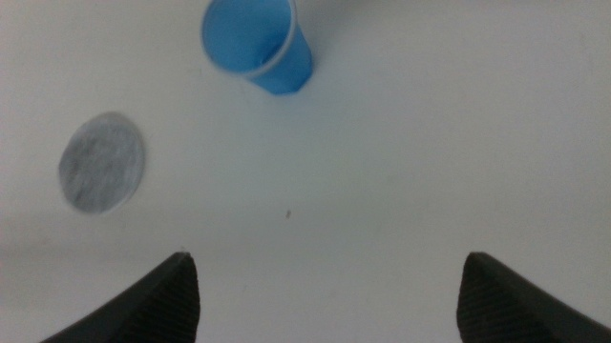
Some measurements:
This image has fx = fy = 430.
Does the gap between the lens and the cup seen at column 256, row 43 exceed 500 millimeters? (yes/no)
No

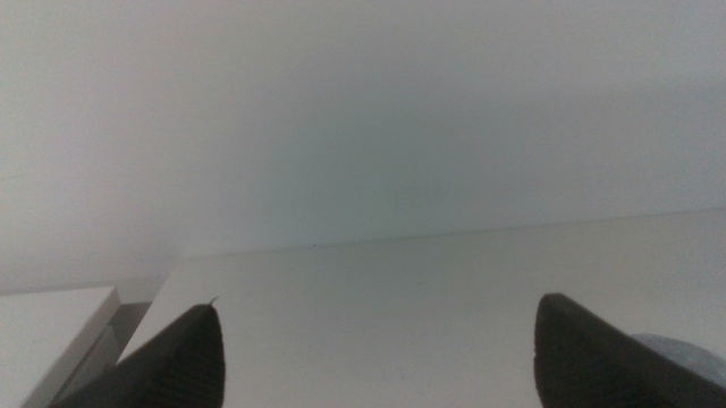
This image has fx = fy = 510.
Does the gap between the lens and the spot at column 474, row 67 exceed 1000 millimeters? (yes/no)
No

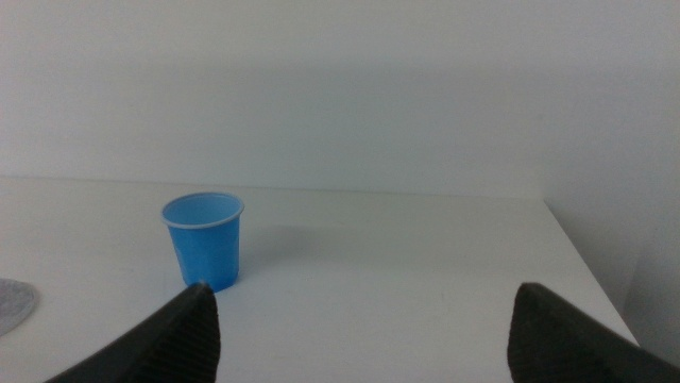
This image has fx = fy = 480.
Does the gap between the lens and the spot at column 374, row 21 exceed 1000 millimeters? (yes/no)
No

